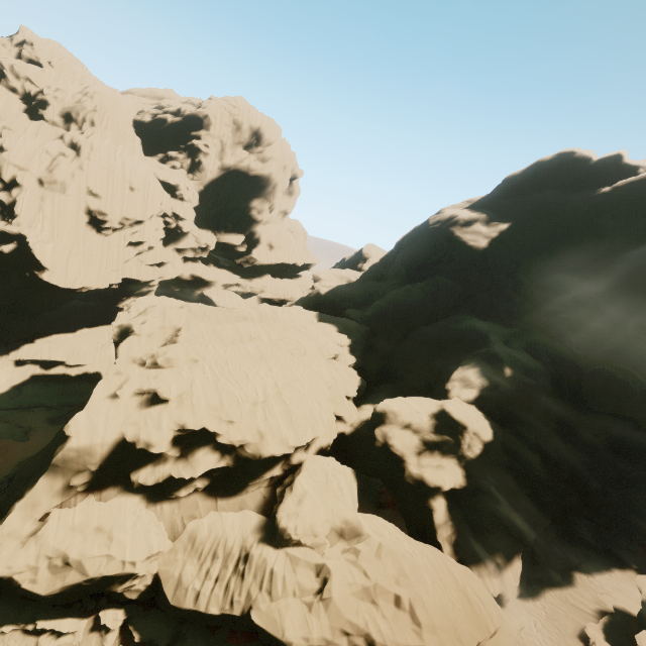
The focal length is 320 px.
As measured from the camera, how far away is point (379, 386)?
3766 centimetres

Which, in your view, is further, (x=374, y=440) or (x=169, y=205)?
(x=169, y=205)

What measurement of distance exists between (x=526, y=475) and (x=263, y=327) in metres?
28.8

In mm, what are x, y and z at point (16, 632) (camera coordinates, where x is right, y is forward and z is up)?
(-18198, 19188, -18378)

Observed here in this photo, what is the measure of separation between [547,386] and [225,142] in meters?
71.4

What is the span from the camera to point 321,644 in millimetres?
17281

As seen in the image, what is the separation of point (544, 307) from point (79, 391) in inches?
2636

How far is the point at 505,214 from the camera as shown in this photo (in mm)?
43438

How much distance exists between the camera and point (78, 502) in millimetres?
22828

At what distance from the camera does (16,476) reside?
24766 millimetres

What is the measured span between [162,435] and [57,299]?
1602 inches

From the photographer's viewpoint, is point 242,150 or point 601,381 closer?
point 601,381

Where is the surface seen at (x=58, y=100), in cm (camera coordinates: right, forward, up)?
(-4422, 5391, 3714)

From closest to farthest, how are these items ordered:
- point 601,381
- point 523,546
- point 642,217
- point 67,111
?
1. point 523,546
2. point 601,381
3. point 642,217
4. point 67,111

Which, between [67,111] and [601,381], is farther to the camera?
[67,111]

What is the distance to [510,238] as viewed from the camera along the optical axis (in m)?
40.6

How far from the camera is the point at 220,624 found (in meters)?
19.6

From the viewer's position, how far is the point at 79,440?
77.8 ft

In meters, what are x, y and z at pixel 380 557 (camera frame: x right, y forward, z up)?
(3.49, 19.77, -14.36)

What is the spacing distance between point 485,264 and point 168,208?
56.4 m

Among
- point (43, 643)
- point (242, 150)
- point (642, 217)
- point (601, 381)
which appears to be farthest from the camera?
point (242, 150)

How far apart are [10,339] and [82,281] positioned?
1493 centimetres

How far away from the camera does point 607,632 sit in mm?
20516
